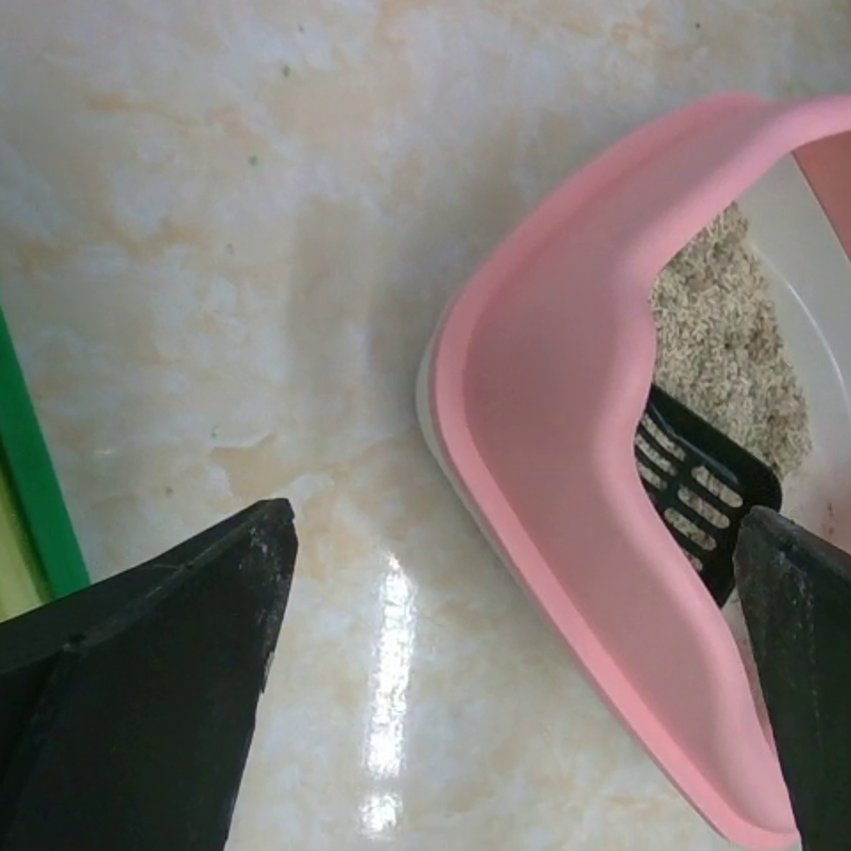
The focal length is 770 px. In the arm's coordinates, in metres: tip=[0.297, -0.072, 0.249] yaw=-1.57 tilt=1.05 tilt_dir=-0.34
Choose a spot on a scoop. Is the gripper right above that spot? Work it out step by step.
Scoop: pixel (701, 488)
Spot straight below the gripper: (250, 503)
Offset right in the picture ≈ 0.256 m
Offset up in the picture ≈ 0.007 m
Picture right, in the arm's axes = (cos(yaw), sin(yaw)) = (cos(-1.57), sin(-1.57)) = (0.001, -1.000)
Picture up, in the arm's axes = (-sin(yaw), cos(yaw)) = (1.000, 0.001)
Move = offset right × picture right + offset up × picture up = 0.256 × (0.001, -1.000) + 0.007 × (1.000, 0.001) = (0.007, -0.256) m
New position = tip + move = (0.297, -0.072) + (0.007, -0.256) = (0.304, -0.328) m
Distance to move = √(0.007² + (-0.256)²) = 0.256 m
Lined up (within 0.02 m)? 0.256 ≥ 0.02, so no
